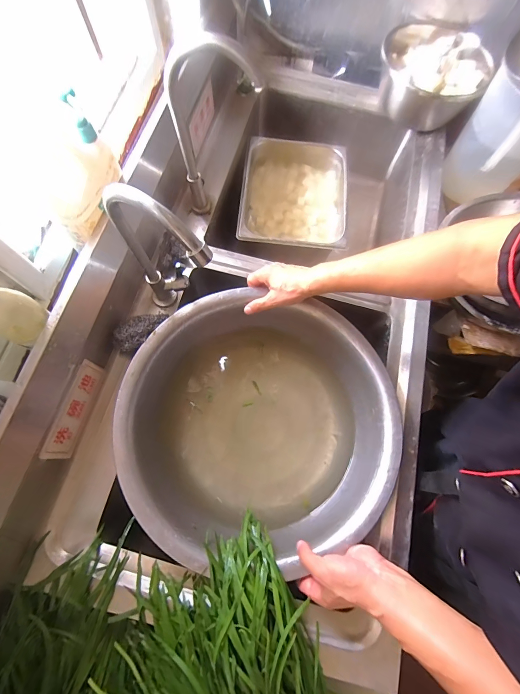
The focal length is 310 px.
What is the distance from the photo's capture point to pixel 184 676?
411 mm

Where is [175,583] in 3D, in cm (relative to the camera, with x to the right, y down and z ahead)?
(-12.7, 35.3, 46.8)

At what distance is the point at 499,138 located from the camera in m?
0.659

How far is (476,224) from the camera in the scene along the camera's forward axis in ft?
1.180

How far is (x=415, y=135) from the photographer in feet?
2.545

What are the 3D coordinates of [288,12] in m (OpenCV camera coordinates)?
(0.073, -0.867, 0.813)

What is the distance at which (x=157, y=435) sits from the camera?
0.598 m

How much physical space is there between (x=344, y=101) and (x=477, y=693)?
1.093 meters

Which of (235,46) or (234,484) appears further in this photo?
(234,484)

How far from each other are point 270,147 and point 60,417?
79.5 cm

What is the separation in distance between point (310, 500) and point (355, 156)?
935 mm

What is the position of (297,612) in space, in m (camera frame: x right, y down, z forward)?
(0.051, 0.360, 0.425)

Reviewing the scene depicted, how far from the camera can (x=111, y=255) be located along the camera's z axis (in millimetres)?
546

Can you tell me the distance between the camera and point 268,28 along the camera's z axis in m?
0.802

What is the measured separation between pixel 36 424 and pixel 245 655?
2.232 ft

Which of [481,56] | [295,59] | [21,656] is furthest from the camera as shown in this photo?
[295,59]

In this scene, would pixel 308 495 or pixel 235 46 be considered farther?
pixel 308 495

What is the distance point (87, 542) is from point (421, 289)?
61.5 centimetres

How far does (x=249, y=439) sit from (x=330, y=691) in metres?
0.405

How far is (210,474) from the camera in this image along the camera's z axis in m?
0.596

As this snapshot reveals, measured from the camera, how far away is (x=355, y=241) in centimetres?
89.0

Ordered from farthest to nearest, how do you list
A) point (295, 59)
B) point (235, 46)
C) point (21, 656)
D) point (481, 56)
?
point (295, 59), point (481, 56), point (21, 656), point (235, 46)

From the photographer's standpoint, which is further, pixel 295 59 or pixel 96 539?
pixel 295 59
